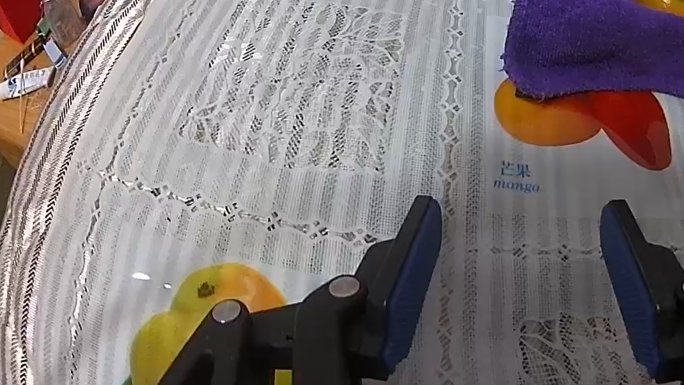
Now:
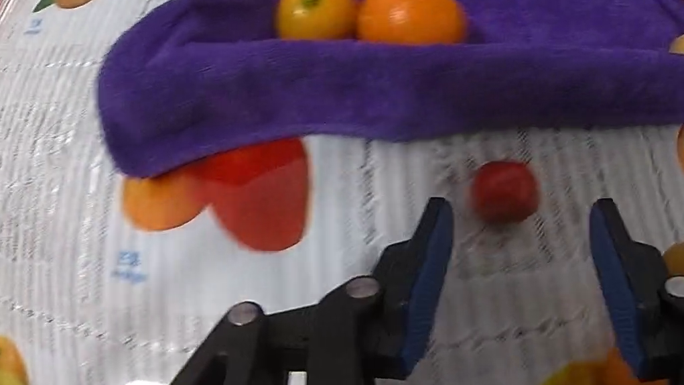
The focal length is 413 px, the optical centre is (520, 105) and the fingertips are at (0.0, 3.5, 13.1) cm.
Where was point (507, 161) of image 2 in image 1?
out of view
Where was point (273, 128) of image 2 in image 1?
[642, 80]
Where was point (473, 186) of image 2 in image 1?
out of view
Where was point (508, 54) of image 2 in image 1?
out of view
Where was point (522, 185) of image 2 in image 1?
out of view
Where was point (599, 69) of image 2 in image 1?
out of view
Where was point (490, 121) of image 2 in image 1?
out of view
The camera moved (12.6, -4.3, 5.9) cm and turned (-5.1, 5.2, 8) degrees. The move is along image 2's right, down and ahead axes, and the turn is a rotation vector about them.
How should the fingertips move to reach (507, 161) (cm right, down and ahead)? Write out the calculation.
Same point in image 1: out of view, so can't triangulate
Depth: about 14.0 cm
Right of the camera = (x - centre x) * depth / focal length = (507 - 520) * 14.0 / 413 = -0.4 cm
Down from the camera = (y - centre y) * depth / focal length = (161 - 105) * 14.0 / 413 = 1.9 cm
From the fingertips = (right, down, depth) - fingertips = (-0.4, 1.9, 14.0) - (0.0, 3.5, 13.1) = (-0.4, -1.6, 0.9) cm
Between the fingers? maybe
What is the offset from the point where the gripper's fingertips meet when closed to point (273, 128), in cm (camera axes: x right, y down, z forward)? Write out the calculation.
Same point in image 1: (642, 80)
Lens distortion: too large to triangulate
Depth: about 12.8 cm
Right of the camera: about -8.8 cm
Down from the camera: about 0.8 cm
From the fingertips = (right, down, depth) - fingertips = (-8.8, 0.8, 12.8) - (0.0, 3.5, 13.1) = (-8.8, -2.7, -0.3) cm
Between the fingers? no
